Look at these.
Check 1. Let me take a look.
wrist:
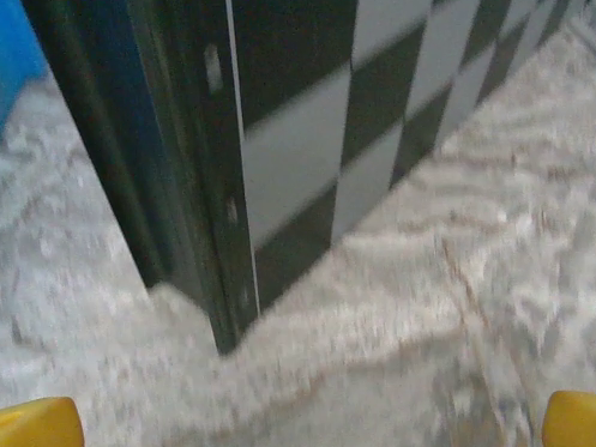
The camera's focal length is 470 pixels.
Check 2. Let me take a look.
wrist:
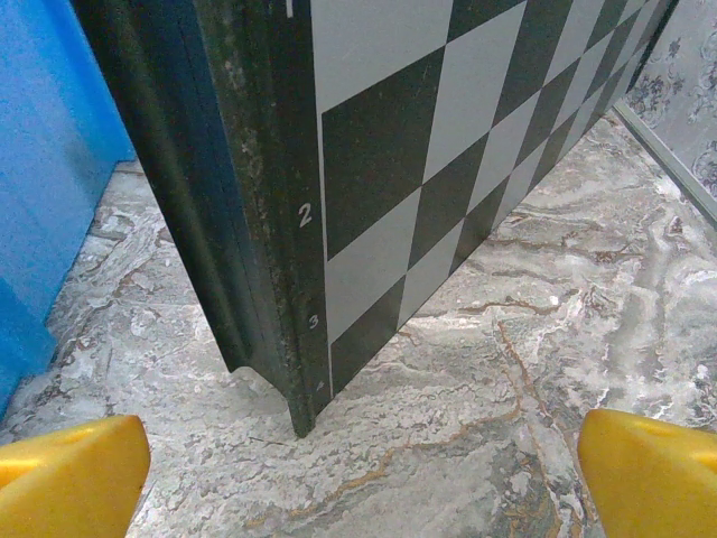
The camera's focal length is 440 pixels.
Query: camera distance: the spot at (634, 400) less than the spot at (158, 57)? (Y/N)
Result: N
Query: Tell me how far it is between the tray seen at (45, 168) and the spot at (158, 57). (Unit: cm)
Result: 14.3 cm
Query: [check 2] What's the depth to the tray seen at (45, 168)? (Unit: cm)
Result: 18.0 cm
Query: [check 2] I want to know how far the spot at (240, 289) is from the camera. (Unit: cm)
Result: 12.5 cm
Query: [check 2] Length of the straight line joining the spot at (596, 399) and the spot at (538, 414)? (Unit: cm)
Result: 2.6 cm
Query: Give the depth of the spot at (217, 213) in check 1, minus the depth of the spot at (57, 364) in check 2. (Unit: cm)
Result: -6.5 cm
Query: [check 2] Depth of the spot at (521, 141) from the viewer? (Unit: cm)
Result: 18.2 cm
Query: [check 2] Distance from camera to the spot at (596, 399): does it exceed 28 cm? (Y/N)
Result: N
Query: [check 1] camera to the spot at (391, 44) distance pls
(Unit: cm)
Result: 13.5 cm
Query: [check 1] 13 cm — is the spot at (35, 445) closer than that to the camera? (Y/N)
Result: Y
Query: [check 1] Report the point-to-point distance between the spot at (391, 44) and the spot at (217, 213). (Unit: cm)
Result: 7.1 cm
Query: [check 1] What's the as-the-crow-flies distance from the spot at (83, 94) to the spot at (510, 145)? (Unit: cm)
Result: 19.6 cm
